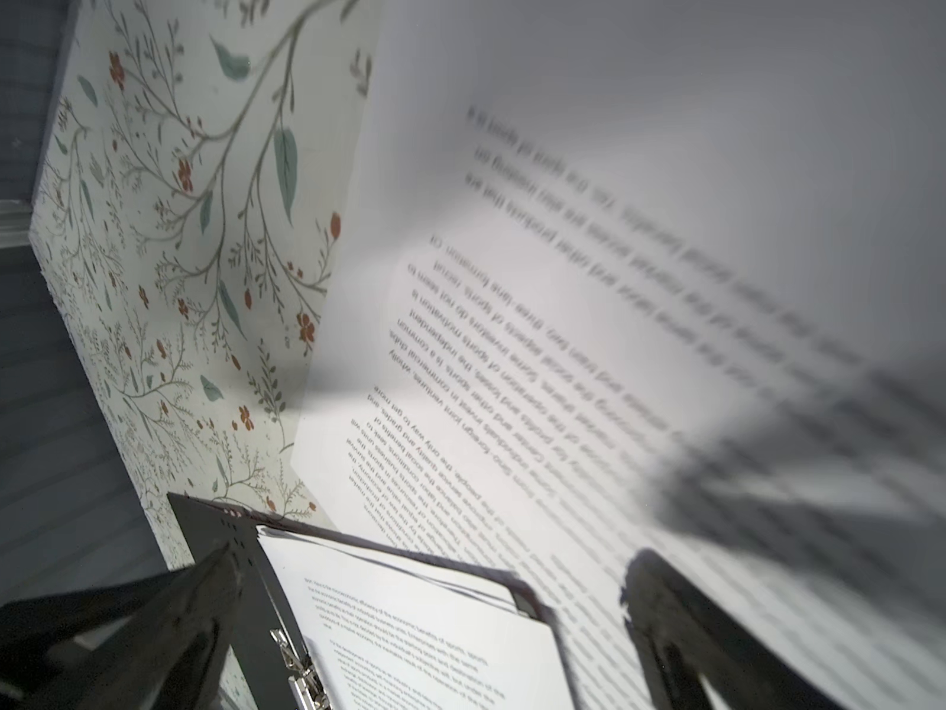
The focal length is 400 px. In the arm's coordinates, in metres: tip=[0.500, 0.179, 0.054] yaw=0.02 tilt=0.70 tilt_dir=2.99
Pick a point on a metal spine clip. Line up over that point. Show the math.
Metal spine clip: at (307, 686)
Going straight down, the gripper lands at: (518, 479)
Gap right in the picture ≈ -0.159 m
Gap up in the picture ≈ -0.257 m
Picture right, in the arm's axes = (cos(yaw), sin(yaw)) = (cos(0.02), sin(0.02)) = (1.000, 0.020)
Picture up, in the arm's axes = (-sin(yaw), cos(yaw)) = (-0.020, 1.000)
Move = gap right * picture right + gap up * picture up = -0.159 * (1.000, 0.020) + (-0.257) * (-0.020, 1.000) = (-0.154, -0.260) m
Goal = tip + move = (0.500, 0.179) + (-0.154, -0.260) = (0.346, -0.081) m
Length of the move = sqrt((-0.154)^2 + (-0.260)^2) = 0.302 m
Lined up before the move (within 0.02 m)? 0.302 >= 0.02, so no
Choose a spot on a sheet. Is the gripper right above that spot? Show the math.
Sheet: at (673, 321)
Going straight down, the gripper lands at: (518, 479)
Gap right in the picture ≈ 0.033 m
Gap up in the picture ≈ 0.055 m
Picture right, in the arm's axes = (cos(yaw), sin(yaw)) = (cos(0.02), sin(0.02)) = (1.000, 0.020)
Picture up, in the arm's axes = (-sin(yaw), cos(yaw)) = (-0.020, 1.000)
Move = gap right * picture right + gap up * picture up = 0.033 * (1.000, 0.020) + 0.055 * (-0.020, 1.000) = (0.032, 0.056) m
Goal = tip + move = (0.500, 0.179) + (0.032, 0.056) = (0.532, 0.235) m
Length of the move = sqrt(0.032^2 + 0.056^2) = 0.064 m
Lined up (within 0.02 m)? 0.064 >= 0.02, so no
